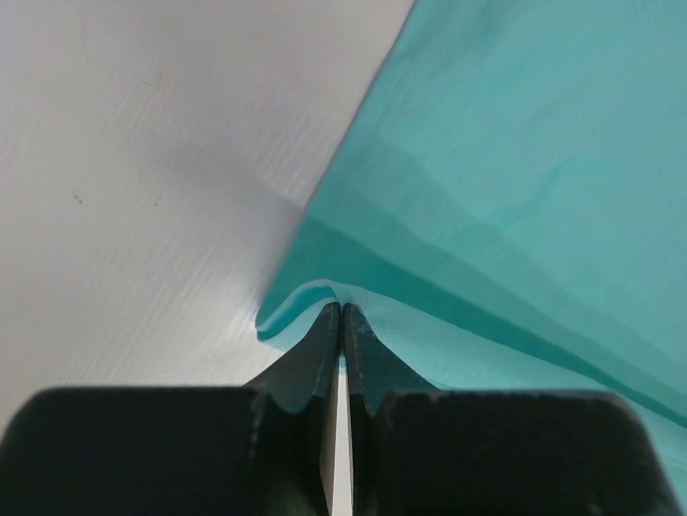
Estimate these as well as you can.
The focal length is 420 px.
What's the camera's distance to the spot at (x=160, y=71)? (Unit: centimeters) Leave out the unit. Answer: 18.0
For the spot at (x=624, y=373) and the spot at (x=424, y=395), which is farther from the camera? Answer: spot at (x=624, y=373)
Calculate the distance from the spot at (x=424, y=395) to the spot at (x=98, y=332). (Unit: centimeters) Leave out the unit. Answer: 22.3
